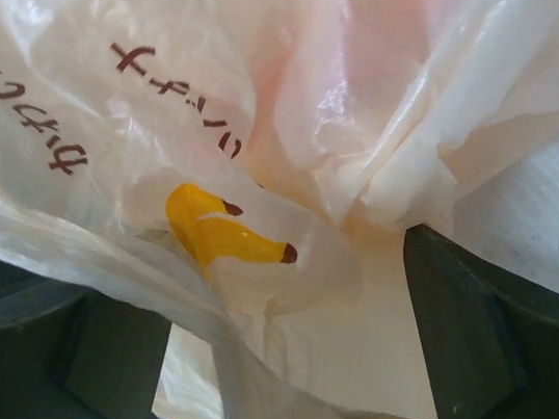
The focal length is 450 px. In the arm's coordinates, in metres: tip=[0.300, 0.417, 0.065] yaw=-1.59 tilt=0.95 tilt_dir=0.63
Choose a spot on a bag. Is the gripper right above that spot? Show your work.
Bag: at (338, 112)
Where the gripper would land: (294, 230)
Error right in the image ≈ 0.015 m
Error up in the image ≈ 0.038 m
Image right, in the arm's axes = (cos(yaw), sin(yaw)) = (cos(-1.59), sin(-1.59)) = (-0.019, -1.000)
Image up, in the arm's axes = (-sin(yaw), cos(yaw)) = (1.000, -0.019)
Move = error right × image right + error up × image up = 0.015 × (-0.019, -1.000) + 0.038 × (1.000, -0.019) = (0.038, -0.016) m
New position = tip + move = (0.300, 0.417) + (0.038, -0.016) = (0.338, 0.401) m
Distance to move = √(0.038² + (-0.016)²) = 0.041 m
Lined up (within 0.02 m)? 0.041 ≥ 0.02, so no
